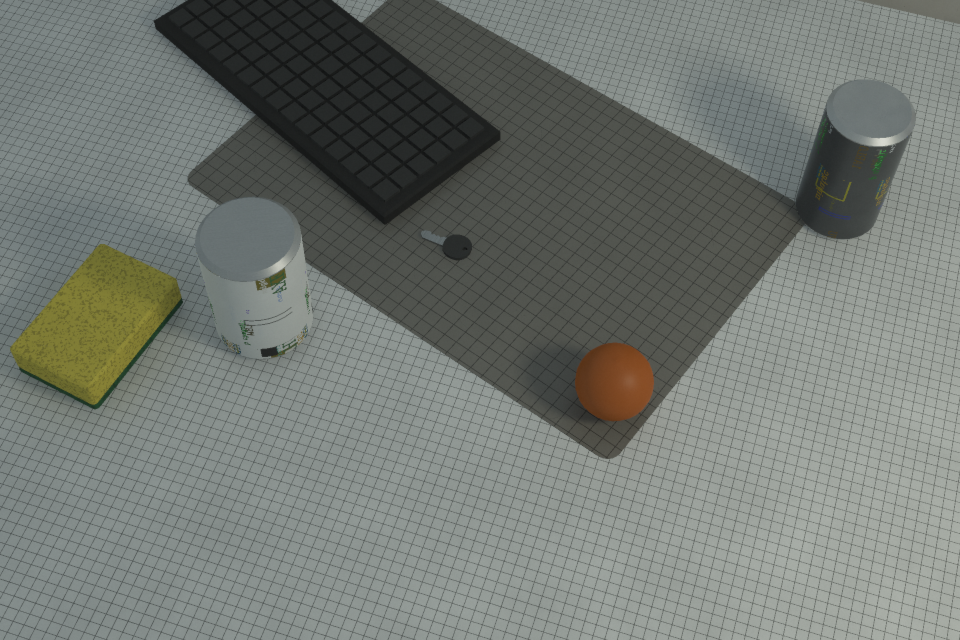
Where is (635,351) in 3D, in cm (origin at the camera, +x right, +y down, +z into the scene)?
(11.1, 2.3, 100.4)

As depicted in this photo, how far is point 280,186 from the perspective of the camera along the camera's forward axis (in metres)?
1.146

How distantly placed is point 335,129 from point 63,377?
1.006ft

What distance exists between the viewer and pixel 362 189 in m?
1.128

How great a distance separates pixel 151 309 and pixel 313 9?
342 millimetres

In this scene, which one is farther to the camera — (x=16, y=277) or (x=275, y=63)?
(x=275, y=63)

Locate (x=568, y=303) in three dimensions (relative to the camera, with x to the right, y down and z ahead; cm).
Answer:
(6.8, -1.3, 108.6)

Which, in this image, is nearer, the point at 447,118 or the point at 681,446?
the point at 681,446

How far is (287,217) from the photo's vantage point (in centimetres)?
99.1

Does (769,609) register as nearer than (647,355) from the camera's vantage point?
Yes

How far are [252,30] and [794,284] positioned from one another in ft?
1.678

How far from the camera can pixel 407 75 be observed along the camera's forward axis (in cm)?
119.3

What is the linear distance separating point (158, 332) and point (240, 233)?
0.432 feet

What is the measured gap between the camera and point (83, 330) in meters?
1.030

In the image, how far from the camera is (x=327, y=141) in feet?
3.777

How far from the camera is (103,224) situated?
1123 mm

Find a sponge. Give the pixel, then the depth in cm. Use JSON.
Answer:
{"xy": [97, 326], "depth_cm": 103.2}

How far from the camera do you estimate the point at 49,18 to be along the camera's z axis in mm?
1249
